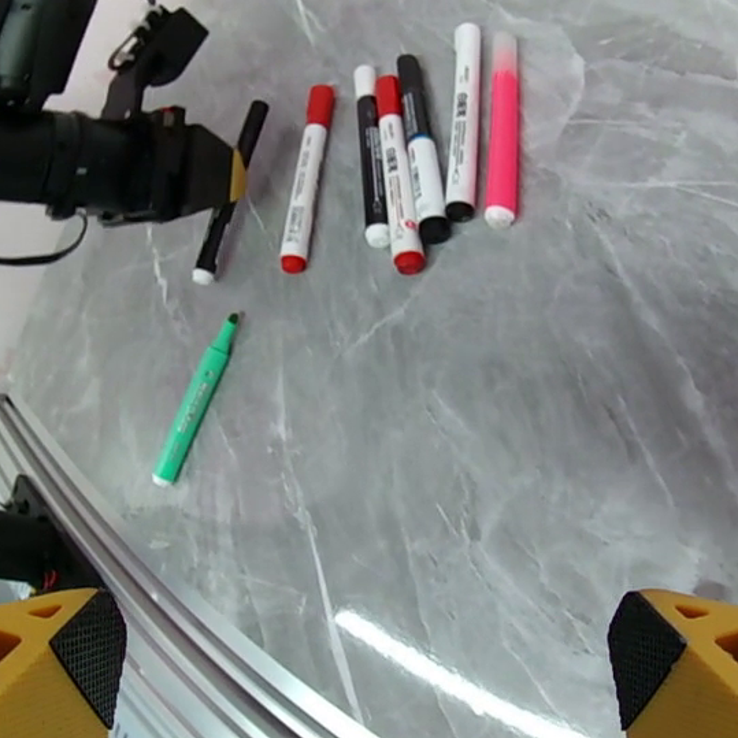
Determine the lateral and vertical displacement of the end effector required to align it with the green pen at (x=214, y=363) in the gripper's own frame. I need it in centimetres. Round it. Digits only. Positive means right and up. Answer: -10, -9
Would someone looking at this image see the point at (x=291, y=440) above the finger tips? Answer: yes
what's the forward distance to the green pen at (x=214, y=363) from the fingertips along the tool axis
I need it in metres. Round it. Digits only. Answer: 0.26
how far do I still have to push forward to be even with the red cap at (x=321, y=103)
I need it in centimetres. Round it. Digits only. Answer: 35
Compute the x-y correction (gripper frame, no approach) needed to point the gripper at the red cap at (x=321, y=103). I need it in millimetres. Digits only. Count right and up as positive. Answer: -32, 60
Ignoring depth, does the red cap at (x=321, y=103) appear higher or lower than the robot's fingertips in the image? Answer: higher
